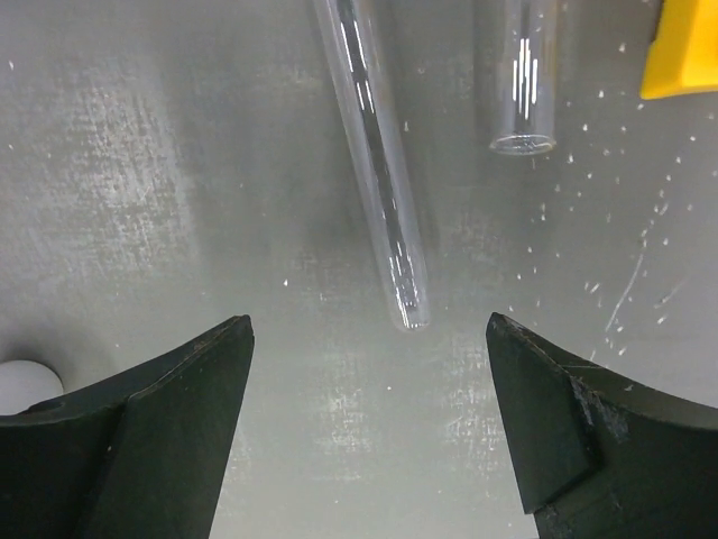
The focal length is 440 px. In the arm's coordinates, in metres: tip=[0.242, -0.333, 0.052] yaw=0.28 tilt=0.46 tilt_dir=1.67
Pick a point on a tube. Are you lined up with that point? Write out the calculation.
Tube: pixel (348, 21)
Where the gripper would land: (360, 279)
Gap right in the picture ≈ -0.003 m
Gap up in the picture ≈ 0.095 m
Picture right, in the arm's axes = (cos(yaw), sin(yaw)) = (cos(0.28), sin(0.28)) = (0.961, 0.276)
Picture up, in the arm's axes = (-sin(yaw), cos(yaw)) = (-0.276, 0.961)
Move = gap right × picture right + gap up × picture up = -0.003 × (0.961, 0.276) + 0.095 × (-0.276, 0.961) = (-0.029, 0.090) m
Target = tip + move = (0.242, -0.333) + (-0.029, 0.090) = (0.213, -0.243) m
Distance to move = √((-0.029)² + 0.090²) = 0.095 m
Lined up (within 0.02 m)? 0.095 ≥ 0.02, so no
